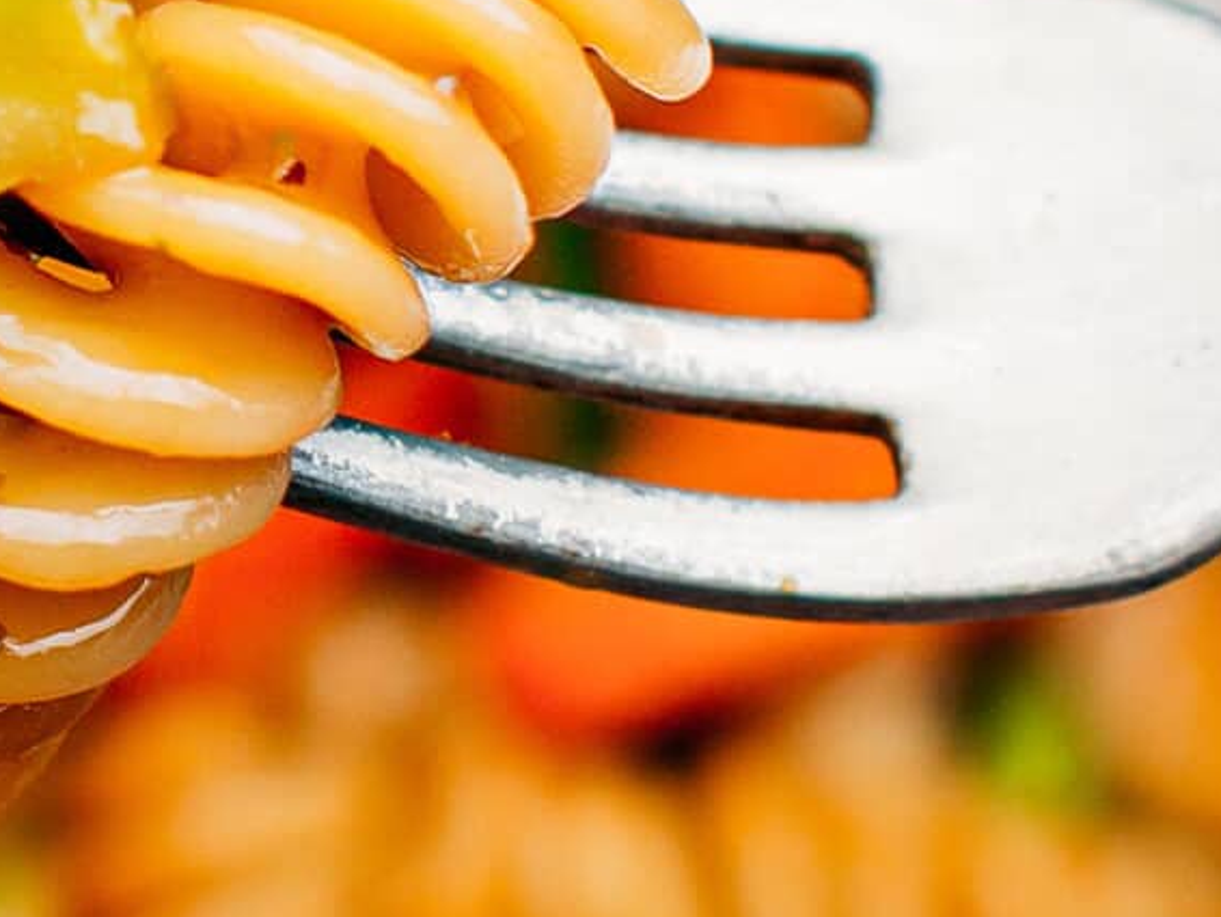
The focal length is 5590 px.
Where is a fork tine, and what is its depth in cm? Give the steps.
Position in the image: (633, 531)
Endpoints: (296, 467), (967, 594)
Size in pixels = √((967 − 296)² + (594 − 467)²) = 683 px
Real size ≈ 2.7 cm
Distance from the camera = focal length × real size / size in pixels = 5590 × 2.7 / 683 = 22.1 cm
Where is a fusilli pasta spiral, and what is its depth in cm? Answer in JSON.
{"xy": [171, 326], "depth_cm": 21.4}
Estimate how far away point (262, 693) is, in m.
0.304
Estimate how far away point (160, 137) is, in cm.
21.6
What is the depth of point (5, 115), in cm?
21.1
